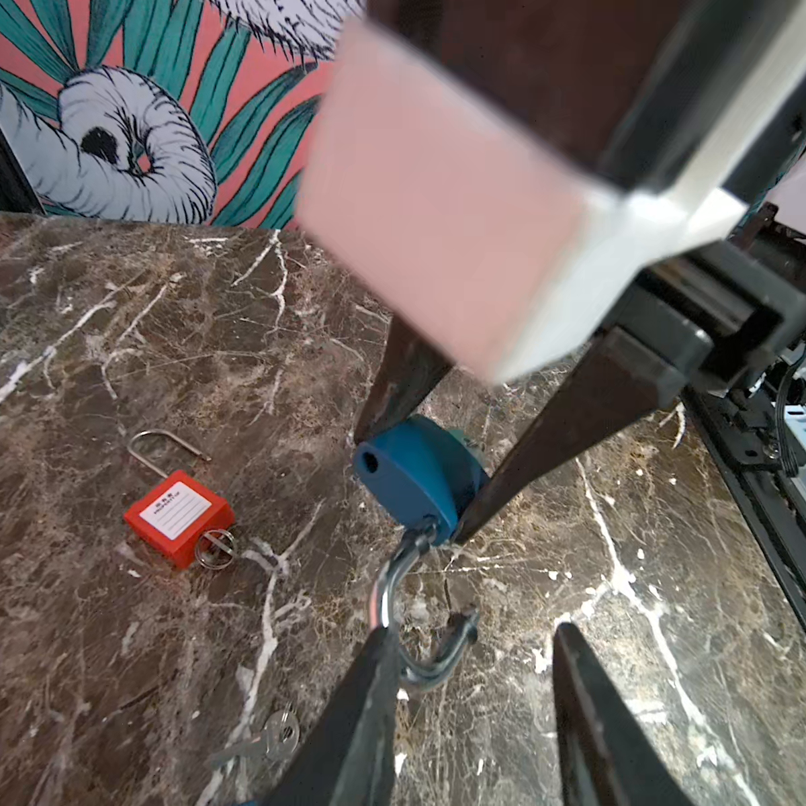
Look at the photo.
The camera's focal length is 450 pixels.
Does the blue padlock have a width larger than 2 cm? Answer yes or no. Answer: Yes.
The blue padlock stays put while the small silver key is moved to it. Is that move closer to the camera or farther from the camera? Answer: closer
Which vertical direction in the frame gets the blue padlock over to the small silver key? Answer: down
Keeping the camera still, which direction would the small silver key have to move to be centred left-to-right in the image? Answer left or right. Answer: right
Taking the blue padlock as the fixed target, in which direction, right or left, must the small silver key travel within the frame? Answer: right
